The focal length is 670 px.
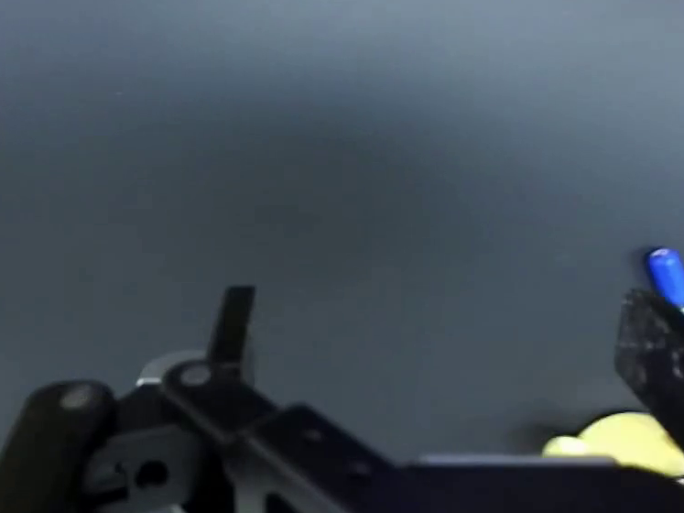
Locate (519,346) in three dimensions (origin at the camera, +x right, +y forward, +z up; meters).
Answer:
(0.125, 0.484, -0.064)

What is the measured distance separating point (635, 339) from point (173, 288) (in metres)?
0.357

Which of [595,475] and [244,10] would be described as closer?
[595,475]

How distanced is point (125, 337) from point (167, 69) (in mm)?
190

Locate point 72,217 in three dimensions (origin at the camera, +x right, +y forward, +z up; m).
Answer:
(-0.181, 0.444, 0.026)

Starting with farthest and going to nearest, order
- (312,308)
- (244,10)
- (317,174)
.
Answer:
(312,308) > (317,174) > (244,10)

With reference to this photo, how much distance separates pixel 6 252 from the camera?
1.479 ft

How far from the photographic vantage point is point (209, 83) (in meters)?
0.419

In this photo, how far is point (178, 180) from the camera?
43.8 centimetres

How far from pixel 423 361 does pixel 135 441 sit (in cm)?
38.9

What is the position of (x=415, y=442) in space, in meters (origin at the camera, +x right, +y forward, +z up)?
(0.054, 0.506, -0.137)

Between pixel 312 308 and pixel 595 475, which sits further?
pixel 312 308

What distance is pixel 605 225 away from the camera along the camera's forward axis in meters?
0.458

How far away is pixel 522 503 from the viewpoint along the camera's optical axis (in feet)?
0.296

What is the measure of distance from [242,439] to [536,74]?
0.385m

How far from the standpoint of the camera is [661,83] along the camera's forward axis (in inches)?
16.89

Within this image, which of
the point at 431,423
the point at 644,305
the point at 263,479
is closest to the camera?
the point at 263,479

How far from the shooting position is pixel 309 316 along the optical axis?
1.547 ft

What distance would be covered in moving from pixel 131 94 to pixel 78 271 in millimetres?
128

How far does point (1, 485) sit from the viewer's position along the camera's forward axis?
8.9cm

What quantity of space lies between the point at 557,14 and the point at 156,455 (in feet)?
1.272

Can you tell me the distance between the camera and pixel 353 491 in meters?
0.083

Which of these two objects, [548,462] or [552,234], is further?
[552,234]
